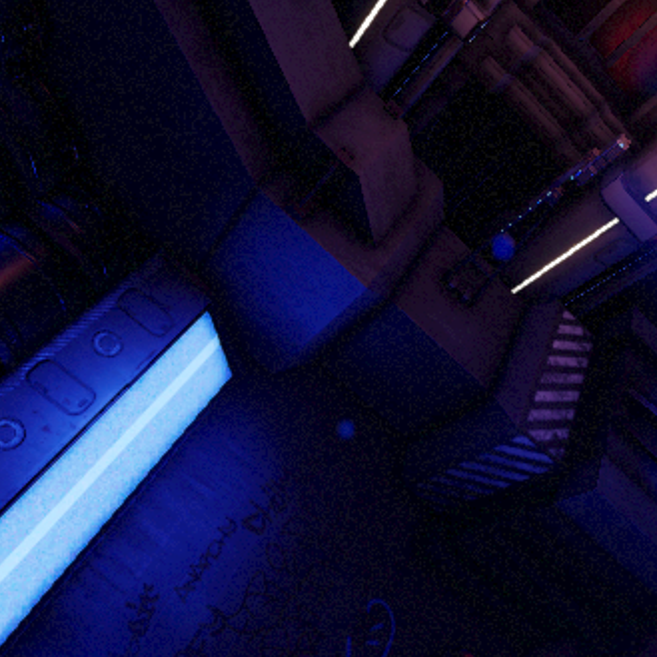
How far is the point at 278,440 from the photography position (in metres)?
10.2

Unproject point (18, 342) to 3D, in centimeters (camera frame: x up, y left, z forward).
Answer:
(-19, 371, 840)

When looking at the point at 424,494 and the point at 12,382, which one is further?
the point at 424,494

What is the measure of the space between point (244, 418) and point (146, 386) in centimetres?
188

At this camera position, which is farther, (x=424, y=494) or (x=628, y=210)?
(x=424, y=494)

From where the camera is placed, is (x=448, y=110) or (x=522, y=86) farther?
(x=448, y=110)

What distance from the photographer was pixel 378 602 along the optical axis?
971 centimetres

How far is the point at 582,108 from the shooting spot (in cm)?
950

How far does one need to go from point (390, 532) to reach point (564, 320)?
450 centimetres

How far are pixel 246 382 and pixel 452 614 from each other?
16.7 feet

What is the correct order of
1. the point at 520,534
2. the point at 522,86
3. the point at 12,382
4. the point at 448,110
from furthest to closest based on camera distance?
the point at 448,110 → the point at 522,86 → the point at 520,534 → the point at 12,382

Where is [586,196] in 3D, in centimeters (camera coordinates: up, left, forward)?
(212, -418, 991)

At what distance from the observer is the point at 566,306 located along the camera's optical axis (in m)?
11.2

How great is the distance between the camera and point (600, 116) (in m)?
9.36

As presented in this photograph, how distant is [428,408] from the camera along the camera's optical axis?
9.50 meters

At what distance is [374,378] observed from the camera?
9639 millimetres

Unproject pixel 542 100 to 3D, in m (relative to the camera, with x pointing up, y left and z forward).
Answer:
(3.58, -3.40, 9.84)

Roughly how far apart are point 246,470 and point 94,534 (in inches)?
87.9

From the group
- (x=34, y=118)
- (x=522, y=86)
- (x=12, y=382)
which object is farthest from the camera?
(x=522, y=86)

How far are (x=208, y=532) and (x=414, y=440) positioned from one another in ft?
11.0

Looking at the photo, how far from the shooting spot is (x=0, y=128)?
7813mm

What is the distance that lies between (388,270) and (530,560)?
4.77 m

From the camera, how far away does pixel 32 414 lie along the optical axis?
24.7 ft
